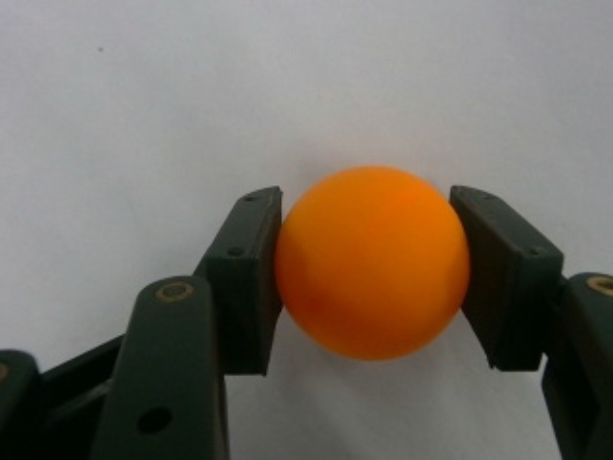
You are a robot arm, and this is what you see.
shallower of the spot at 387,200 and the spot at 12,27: The spot at 387,200
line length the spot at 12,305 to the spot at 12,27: 0.08 m
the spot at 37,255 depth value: 0.12 m
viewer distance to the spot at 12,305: 0.13 m
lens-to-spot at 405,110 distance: 0.11 m
